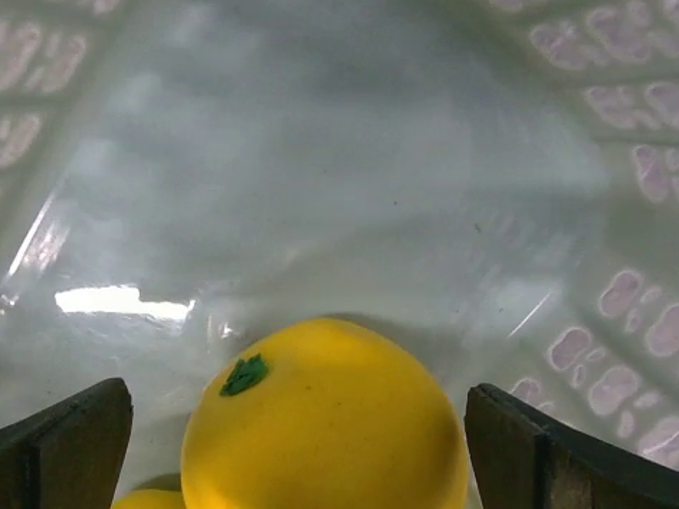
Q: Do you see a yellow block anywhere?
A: nope
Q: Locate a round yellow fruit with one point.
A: <322, 472>
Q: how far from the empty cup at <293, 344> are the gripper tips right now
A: I can't answer that: there isn't an empty cup in the photo.
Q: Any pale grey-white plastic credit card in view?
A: nope
